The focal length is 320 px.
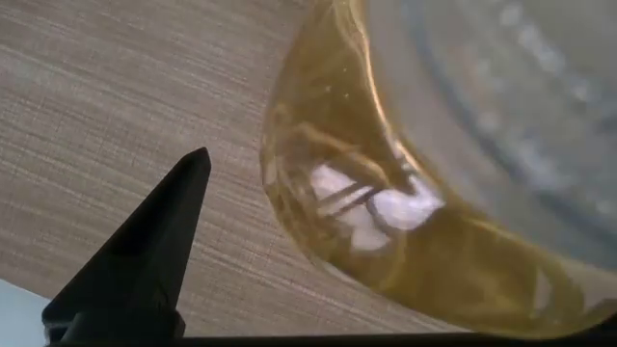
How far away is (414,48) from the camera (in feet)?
0.628

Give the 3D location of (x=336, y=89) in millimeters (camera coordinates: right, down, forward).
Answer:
(17, -50, 187)

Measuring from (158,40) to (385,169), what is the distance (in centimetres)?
16.5

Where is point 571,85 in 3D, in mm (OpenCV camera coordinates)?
(156, -52, 185)

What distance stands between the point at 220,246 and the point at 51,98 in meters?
0.147

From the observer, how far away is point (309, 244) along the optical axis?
0.611ft

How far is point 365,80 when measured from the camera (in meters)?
0.188

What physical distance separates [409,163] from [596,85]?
12.2 centimetres

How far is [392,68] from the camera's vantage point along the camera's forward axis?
0.189 metres

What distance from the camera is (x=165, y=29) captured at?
20.3 centimetres

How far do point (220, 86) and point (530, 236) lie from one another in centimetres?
20.2

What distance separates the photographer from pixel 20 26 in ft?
0.685

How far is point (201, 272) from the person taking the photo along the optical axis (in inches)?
7.50

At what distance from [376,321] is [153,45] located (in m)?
0.220

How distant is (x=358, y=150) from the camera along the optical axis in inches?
7.02

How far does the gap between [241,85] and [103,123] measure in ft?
0.302

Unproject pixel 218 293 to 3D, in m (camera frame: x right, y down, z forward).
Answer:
(-0.054, 0.072, 0.189)

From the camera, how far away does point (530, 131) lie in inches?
7.25
